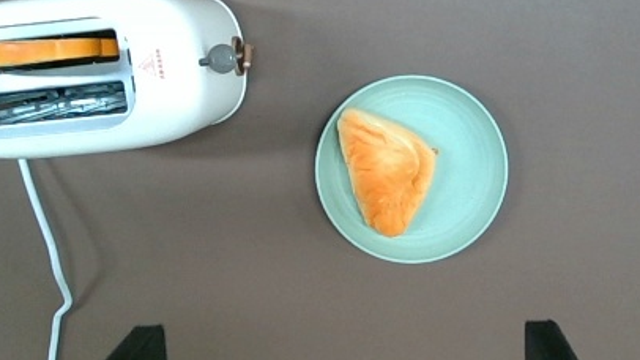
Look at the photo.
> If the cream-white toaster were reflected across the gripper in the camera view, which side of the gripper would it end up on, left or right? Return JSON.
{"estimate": "right"}
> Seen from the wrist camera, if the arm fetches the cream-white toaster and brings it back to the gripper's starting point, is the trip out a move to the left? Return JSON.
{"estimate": "yes"}
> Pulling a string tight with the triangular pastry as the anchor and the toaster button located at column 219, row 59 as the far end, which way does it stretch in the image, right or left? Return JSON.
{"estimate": "left"}
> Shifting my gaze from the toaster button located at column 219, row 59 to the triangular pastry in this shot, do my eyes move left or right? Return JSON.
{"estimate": "right"}
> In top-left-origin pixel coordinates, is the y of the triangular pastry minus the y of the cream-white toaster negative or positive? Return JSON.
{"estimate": "positive"}
